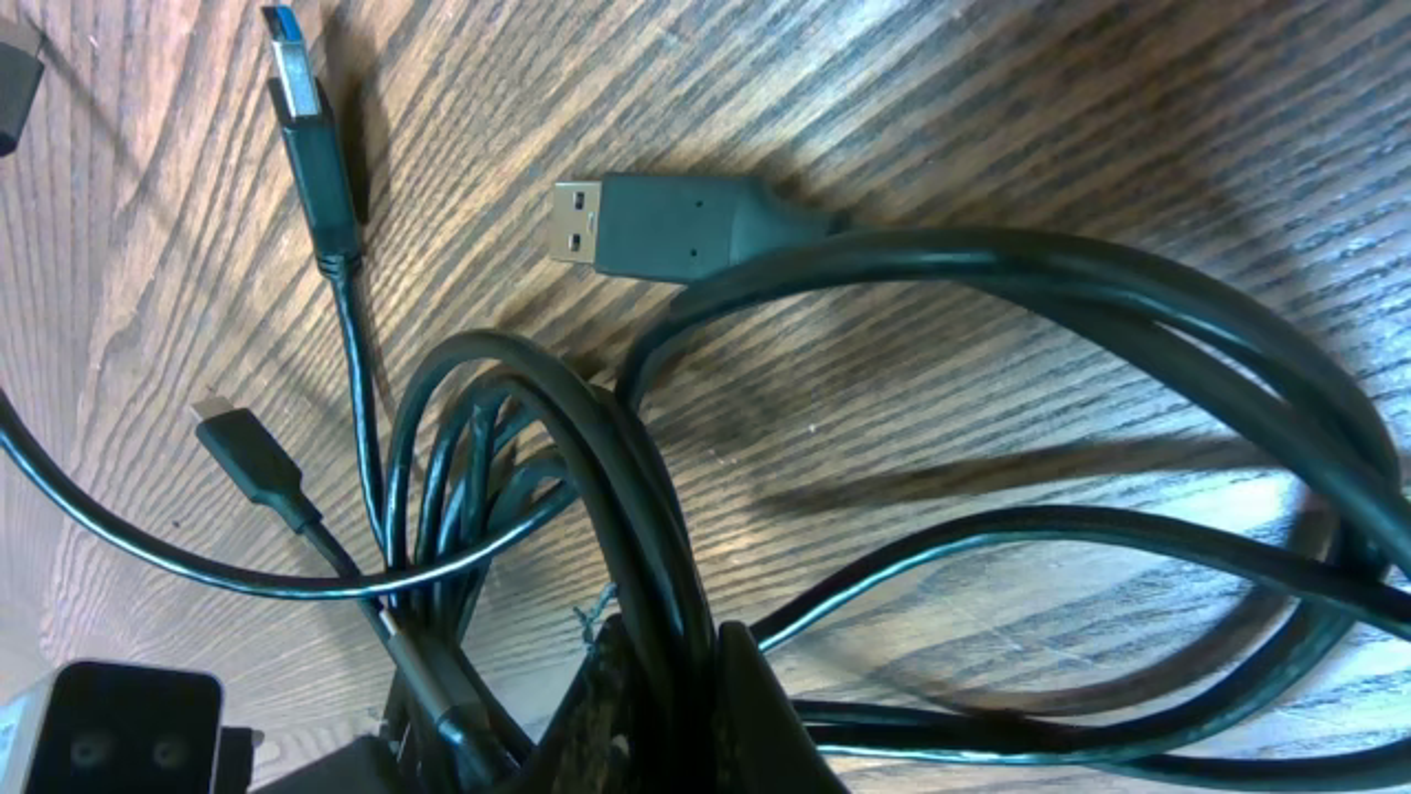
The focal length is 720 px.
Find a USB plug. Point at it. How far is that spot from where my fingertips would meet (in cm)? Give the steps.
Where the fingertips would meet: at (697, 656), depth ≈ 9.5 cm
USB plug: at (662, 221), depth ≈ 10.4 cm
Forward = object depth − fingertip depth = 10.4 − 9.5 = 0.9 cm
Right of the fingertips ≈ -0.5 cm
Down from the fingertips ≈ -6.0 cm
Distance = √(forward² + right² + down²) = √(0.9² + (-0.5)² + (-6.0)²) = 6.1 cm
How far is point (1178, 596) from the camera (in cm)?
9.8
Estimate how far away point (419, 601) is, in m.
0.157
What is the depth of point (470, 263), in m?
0.131
